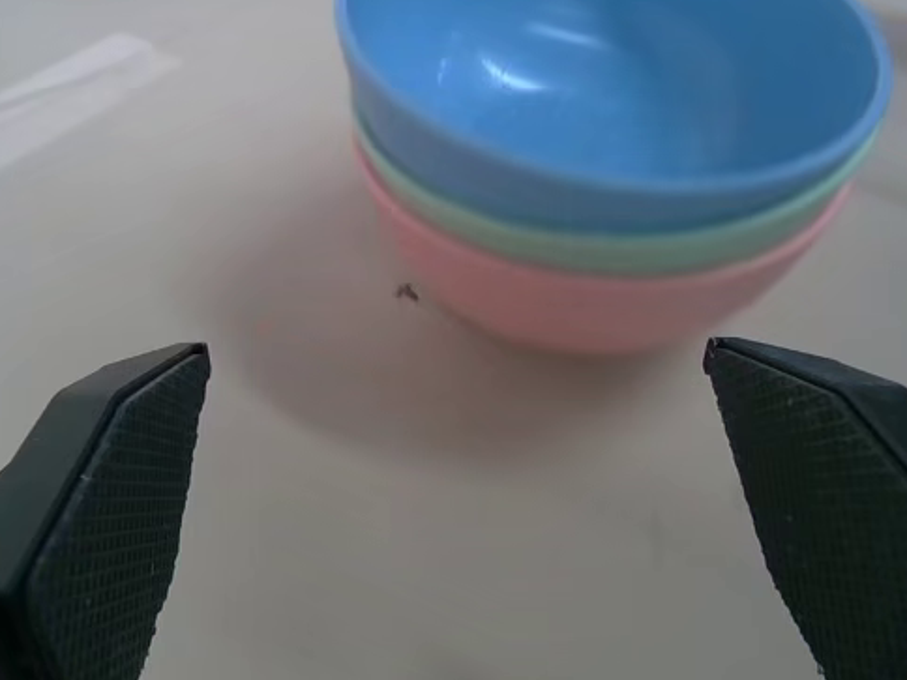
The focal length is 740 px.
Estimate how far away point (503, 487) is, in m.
0.193
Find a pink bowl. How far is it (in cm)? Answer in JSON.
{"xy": [581, 298], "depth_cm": 17.1}
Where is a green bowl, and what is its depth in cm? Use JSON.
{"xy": [617, 235], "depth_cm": 15.8}
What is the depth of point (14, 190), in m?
0.311
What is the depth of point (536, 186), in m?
0.154
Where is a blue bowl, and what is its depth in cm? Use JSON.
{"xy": [596, 57], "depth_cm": 26.0}
